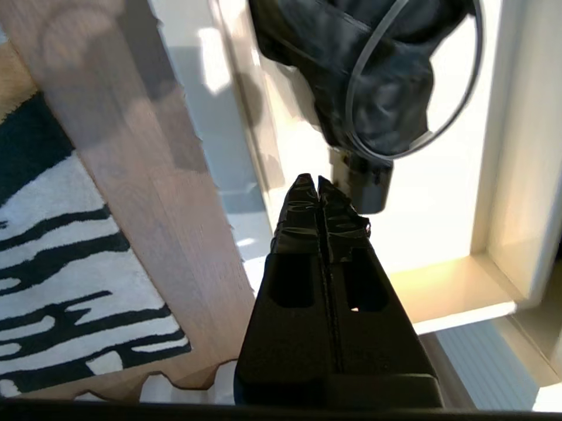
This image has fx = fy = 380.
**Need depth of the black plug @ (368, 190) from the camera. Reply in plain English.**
The distance from the camera to the black plug @ (368, 190) is 10.4 inches.

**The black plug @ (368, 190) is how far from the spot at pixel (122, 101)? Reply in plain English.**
The spot at pixel (122, 101) and the black plug @ (368, 190) sit about 16.2 inches from each other.

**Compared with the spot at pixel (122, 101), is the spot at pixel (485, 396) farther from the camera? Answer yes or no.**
no

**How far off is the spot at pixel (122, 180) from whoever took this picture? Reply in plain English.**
From the lens, the spot at pixel (122, 180) is about 23.3 inches away.

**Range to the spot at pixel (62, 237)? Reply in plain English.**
The distance between the camera and the spot at pixel (62, 237) comes out to 24.6 inches.

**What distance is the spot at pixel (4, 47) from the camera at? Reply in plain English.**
The depth of the spot at pixel (4, 47) is 18.5 inches.

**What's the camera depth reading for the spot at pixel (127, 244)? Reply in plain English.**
The spot at pixel (127, 244) lies at roughly 25.7 inches from the camera.

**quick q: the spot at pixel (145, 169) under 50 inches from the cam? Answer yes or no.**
yes

